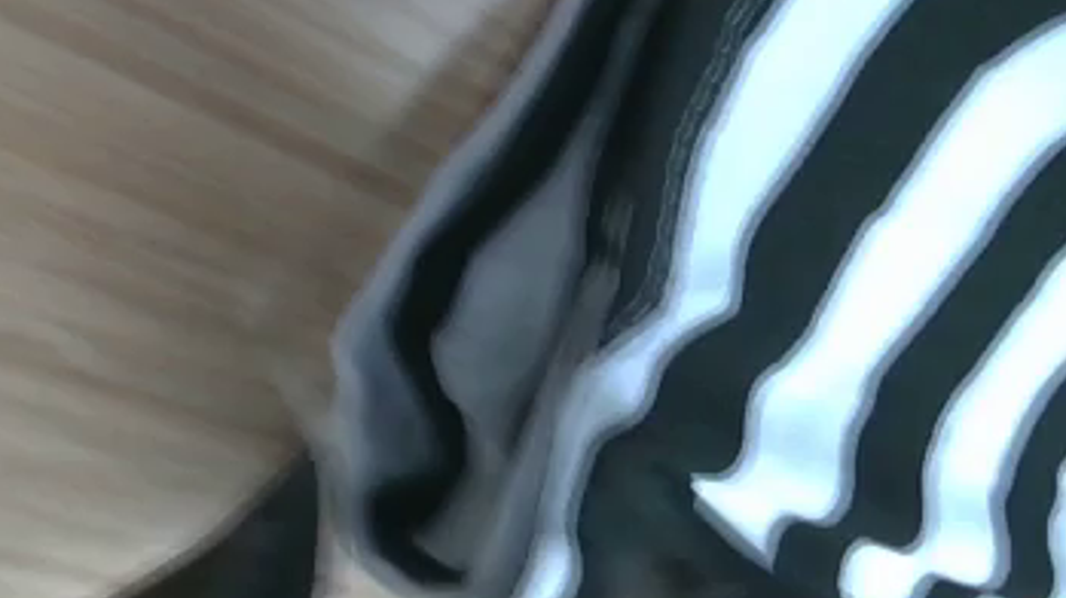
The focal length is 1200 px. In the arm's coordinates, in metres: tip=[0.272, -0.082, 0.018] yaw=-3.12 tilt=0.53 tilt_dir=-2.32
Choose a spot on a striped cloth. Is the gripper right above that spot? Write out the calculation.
Striped cloth: at (948, 248)
Spot straight below the gripper: (473, 479)
Gap right in the image ~ 0.069 m
Gap up in the image ~ 0.021 m
Image right, in the arm's axes = (cos(yaw), sin(yaw)) = (cos(-3.12), sin(-3.12)) = (-1.000, -0.022)
Image up, in the arm's axes = (-sin(yaw), cos(yaw)) = (0.022, -1.000)
Move = gap right * image right + gap up * image up = 0.069 * (-1.000, -0.022) + 0.021 * (0.022, -1.000) = (-0.069, -0.023) m
New position = tip + move = (0.272, -0.082) + (-0.069, -0.023) = (0.203, -0.105) m
Length of the move = sqrt((-0.069)**2 + (-0.023)**2) = 0.073 m
Lined up (within 0.02 m)? 0.073 >= 0.02, so no
